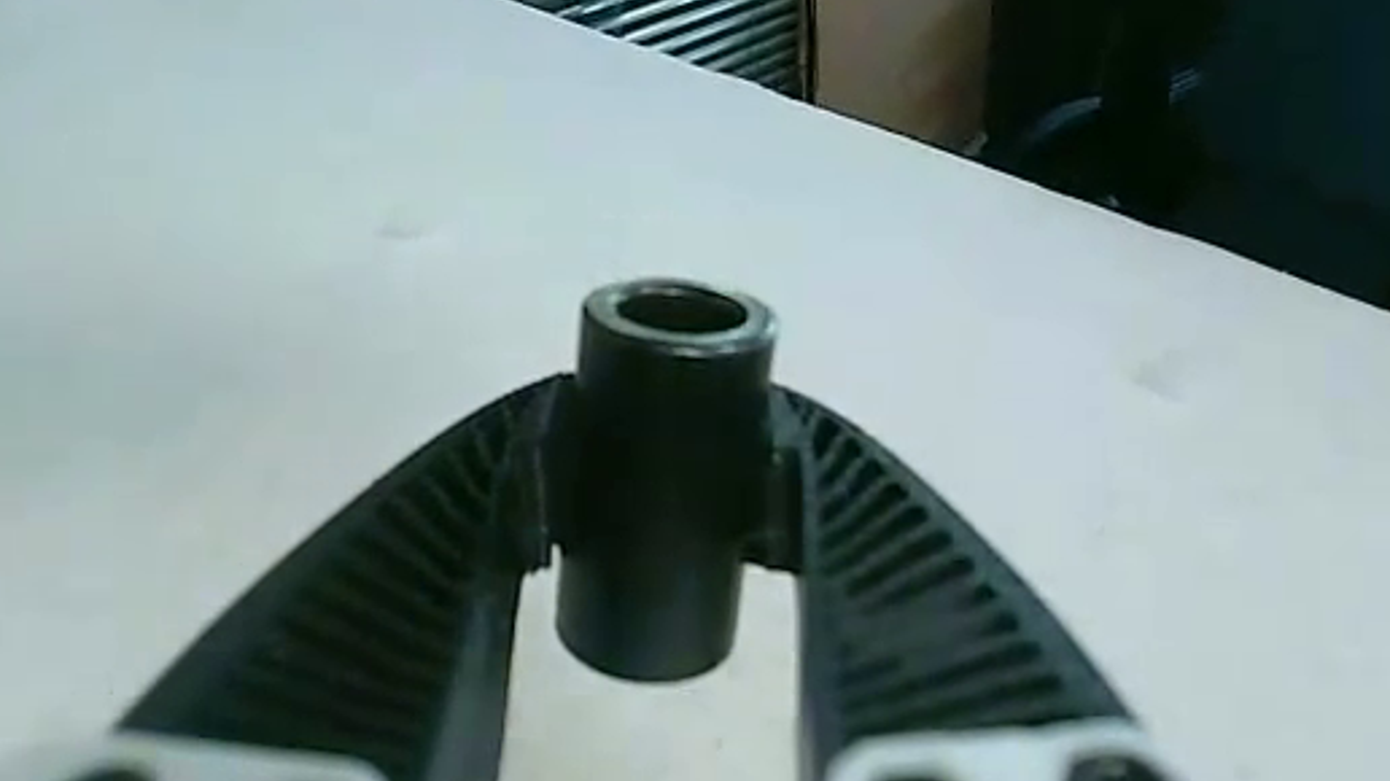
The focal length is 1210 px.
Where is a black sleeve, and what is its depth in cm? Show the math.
Position in the image: (669, 478)
Edge pixels: (624, 676), (696, 284)
Size in pixels = sqrt((696 - 624)^2 + (676 - 284)^2) = 399 px
True size: about 4.1 cm
Depth = focal length * true size / size in pixels = 1210 * 4.1 / 399 = 12.4 cm
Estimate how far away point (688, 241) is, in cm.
44.1
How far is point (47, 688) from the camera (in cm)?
25.8
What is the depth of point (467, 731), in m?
0.09
